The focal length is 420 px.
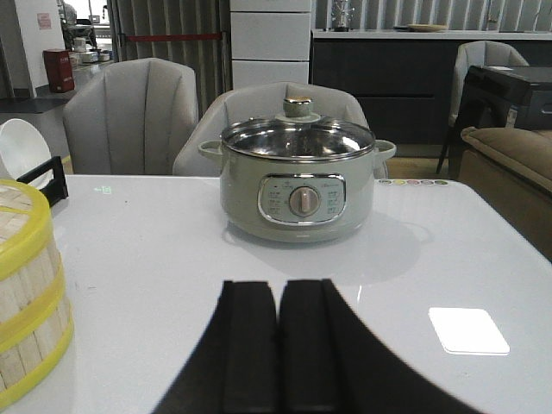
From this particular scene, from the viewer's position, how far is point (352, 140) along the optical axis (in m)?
0.613

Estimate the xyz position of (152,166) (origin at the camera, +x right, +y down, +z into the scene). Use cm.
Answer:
(-43.7, -10.9, 153.4)

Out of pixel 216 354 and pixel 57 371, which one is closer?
pixel 216 354

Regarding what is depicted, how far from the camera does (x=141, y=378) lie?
15.65 inches

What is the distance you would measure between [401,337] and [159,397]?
0.246 m

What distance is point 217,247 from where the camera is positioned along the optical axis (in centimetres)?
62.0

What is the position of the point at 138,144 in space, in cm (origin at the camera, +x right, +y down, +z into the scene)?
(-49.4, -19.3, 155.9)

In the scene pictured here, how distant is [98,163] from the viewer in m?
1.528

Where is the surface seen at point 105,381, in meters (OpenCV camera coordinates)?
(-0.154, 0.170, 0.394)

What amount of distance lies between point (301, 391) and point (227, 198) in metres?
0.555

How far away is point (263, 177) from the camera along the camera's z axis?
569 millimetres

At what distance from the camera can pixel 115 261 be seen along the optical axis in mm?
584

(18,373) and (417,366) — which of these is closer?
(18,373)

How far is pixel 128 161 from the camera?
155.6 cm

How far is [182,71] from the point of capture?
150.6cm

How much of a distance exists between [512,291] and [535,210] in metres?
0.844

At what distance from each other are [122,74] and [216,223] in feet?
3.601

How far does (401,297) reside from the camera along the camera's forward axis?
51.3 cm

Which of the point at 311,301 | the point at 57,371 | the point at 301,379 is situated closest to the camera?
the point at 301,379

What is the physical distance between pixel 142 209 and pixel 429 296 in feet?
1.584

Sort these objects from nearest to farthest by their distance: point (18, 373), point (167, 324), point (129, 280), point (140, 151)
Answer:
1. point (18, 373)
2. point (167, 324)
3. point (129, 280)
4. point (140, 151)

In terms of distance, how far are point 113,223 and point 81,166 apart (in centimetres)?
91.9

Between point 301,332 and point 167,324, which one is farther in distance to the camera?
point 167,324
